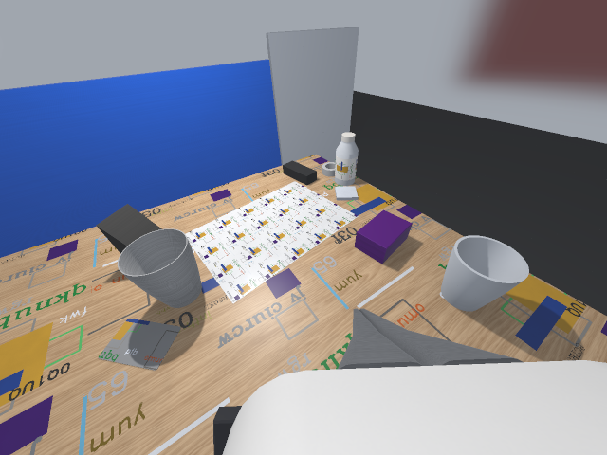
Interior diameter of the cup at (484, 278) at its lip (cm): 6.9 centimetres
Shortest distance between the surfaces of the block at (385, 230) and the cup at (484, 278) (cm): 7.9 centimetres
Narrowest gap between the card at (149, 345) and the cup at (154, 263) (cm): 2.4 centimetres
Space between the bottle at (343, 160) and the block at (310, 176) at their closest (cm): 4.6 centimetres
